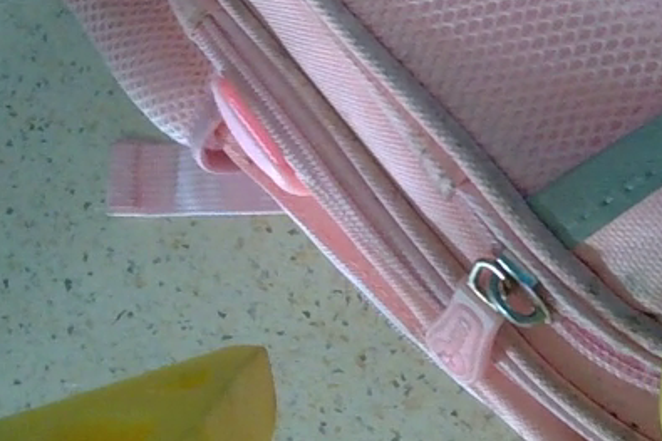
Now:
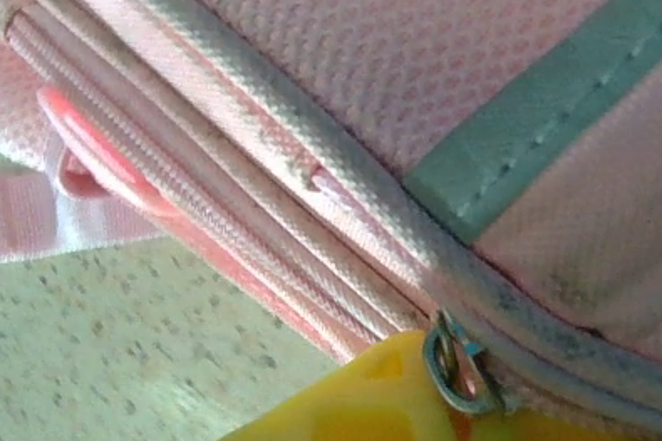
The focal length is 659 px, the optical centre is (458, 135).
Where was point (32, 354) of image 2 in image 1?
[298, 384]
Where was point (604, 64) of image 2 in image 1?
moved
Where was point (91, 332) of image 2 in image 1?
[355, 364]
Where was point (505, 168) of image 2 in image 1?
moved
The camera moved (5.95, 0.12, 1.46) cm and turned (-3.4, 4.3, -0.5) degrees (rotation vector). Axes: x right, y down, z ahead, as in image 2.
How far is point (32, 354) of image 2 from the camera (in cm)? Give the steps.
Match in image 1: (298, 384)
Lens distortion: small
Corrected for the turn = (298, 384) rotated by (3.4, -4.3, 0.5) degrees = (246, 343)
Disparity in x = 246 - 32 = 214 px
Pixels from centre = 246 - 458 = -212 px
Depth = (focal length * move right - pixels from centre * move ahead) / disparity = (659 * 5.95 - (-212) * 1.46) / 214 = (3921.05 - (-309.52)) / 214 = 4230.57 / 214 = 19.8 cm
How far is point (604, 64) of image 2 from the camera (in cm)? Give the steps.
Match in image 1: it moved, so can't triangulate
Estimated depth ~ 6.2 cm
